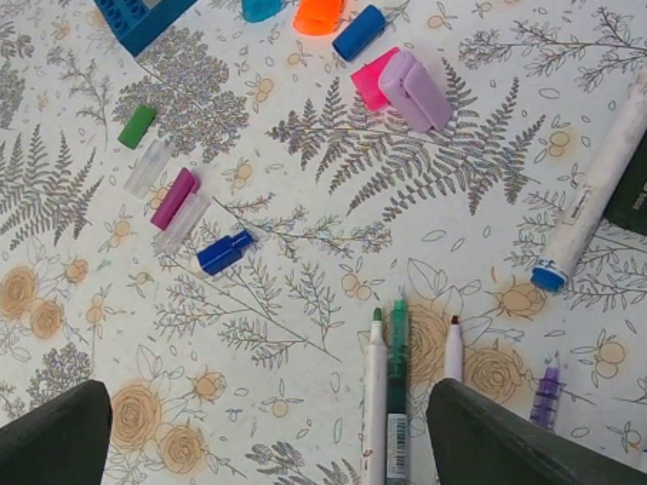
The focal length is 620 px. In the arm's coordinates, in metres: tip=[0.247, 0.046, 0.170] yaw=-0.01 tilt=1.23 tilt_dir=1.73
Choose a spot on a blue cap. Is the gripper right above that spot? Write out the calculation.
Blue cap: at (364, 29)
Where the gripper would land: (423, 453)
Error right in the picture: about -0.011 m
Error up in the picture: about 0.242 m
Picture right, in the arm's axes = (cos(yaw), sin(yaw)) = (cos(-0.01), sin(-0.01)) = (1.000, -0.010)
Picture up, in the arm's axes = (-sin(yaw), cos(yaw)) = (0.010, 1.000)
Move = error right * picture right + error up * picture up = -0.011 * (1.000, -0.010) + 0.242 * (0.010, 1.000) = (-0.009, 0.242) m
Target = tip + move = (0.247, 0.046) + (-0.009, 0.242) = (0.238, 0.288) m
Length of the move = sqrt((-0.009)^2 + 0.242^2) = 0.242 m
Lined up (within 0.02 m)? 0.242 >= 0.02, so no
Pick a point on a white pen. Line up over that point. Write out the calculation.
White pen: at (570, 236)
Where the gripper would land: (423, 453)
Error right in the picture: about 0.077 m
Error up in the picture: about 0.091 m
Picture right, in the arm's axes = (cos(yaw), sin(yaw)) = (cos(-0.01), sin(-0.01)) = (1.000, -0.010)
Picture up, in the arm's axes = (-sin(yaw), cos(yaw)) = (0.010, 1.000)
Move = error right * picture right + error up * picture up = 0.077 * (1.000, -0.010) + 0.091 * (0.010, 1.000) = (0.078, 0.090) m
Target = tip + move = (0.247, 0.046) + (0.078, 0.090) = (0.325, 0.136) m
Length of the move = sqrt(0.078^2 + 0.090^2) = 0.119 m
Already lined up (within 0.02 m)? 0.119 >= 0.02, so no
